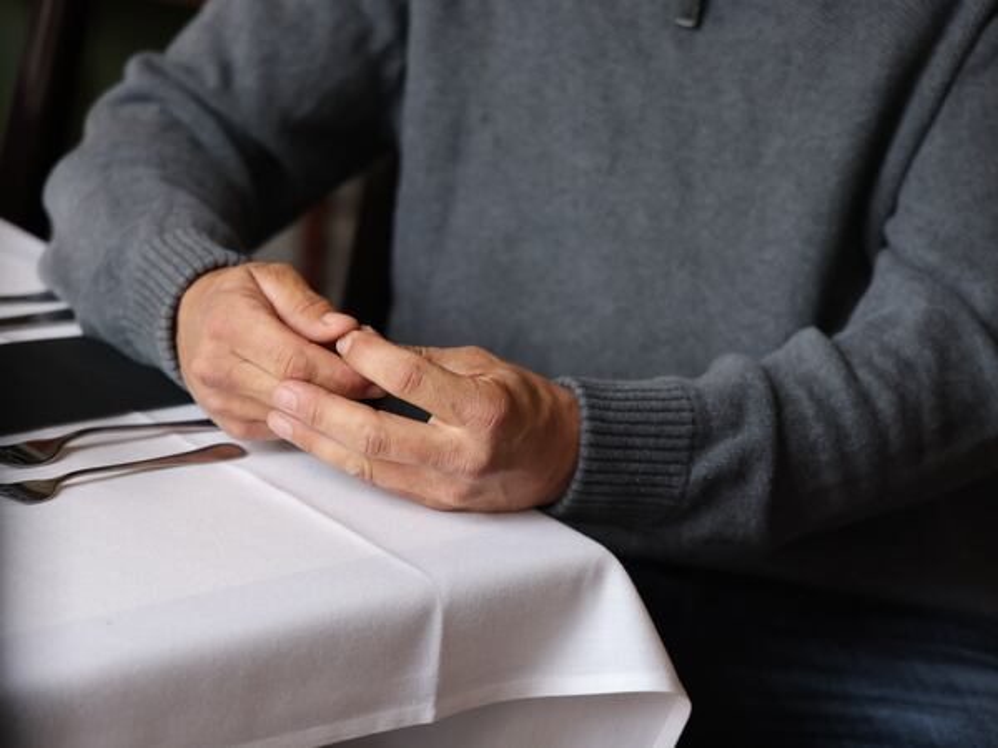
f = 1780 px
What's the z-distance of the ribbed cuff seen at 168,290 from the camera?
Around 98.0 centimeters.
